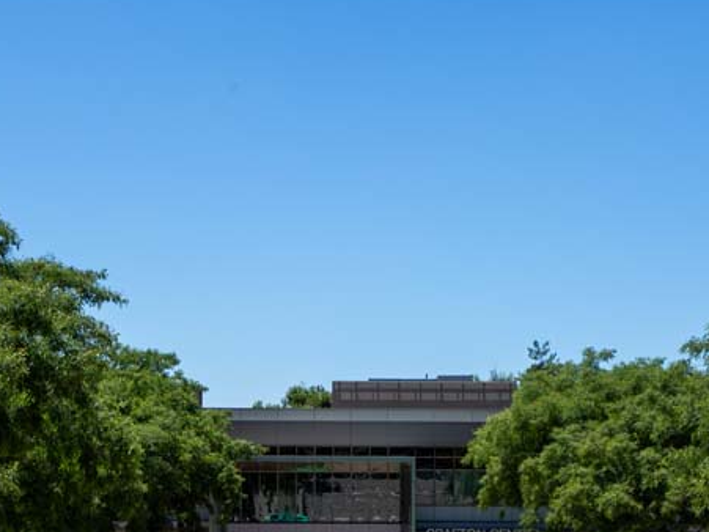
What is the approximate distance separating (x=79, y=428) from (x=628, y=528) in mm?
22996

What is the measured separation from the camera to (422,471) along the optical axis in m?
67.9

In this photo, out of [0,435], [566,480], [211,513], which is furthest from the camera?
[211,513]

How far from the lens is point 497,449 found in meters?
57.0

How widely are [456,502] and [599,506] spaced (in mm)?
21333

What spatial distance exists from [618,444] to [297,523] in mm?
22250

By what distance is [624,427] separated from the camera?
49.1 metres

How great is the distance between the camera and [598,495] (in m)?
46.5

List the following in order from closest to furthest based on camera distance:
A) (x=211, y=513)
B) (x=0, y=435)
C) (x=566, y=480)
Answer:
(x=0, y=435) → (x=566, y=480) → (x=211, y=513)

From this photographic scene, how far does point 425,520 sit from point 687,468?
3967cm

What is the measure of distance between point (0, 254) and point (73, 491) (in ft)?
21.5

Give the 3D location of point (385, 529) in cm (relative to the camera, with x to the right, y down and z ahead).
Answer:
(143, 1199, 6633)

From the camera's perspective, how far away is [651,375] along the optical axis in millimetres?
52660

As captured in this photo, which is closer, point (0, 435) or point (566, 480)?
point (0, 435)

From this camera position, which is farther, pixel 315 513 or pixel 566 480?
pixel 315 513

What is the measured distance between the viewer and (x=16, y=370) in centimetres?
2452

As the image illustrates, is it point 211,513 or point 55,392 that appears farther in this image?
point 211,513

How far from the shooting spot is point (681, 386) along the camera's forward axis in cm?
5150

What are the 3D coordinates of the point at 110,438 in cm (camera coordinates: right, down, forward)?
(-622, 442, 3776)

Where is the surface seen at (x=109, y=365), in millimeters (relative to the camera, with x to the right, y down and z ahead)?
(-7859, 3239, 47623)

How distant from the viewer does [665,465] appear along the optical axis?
1646 inches

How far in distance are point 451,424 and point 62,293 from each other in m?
38.4

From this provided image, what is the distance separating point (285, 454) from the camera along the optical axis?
222ft
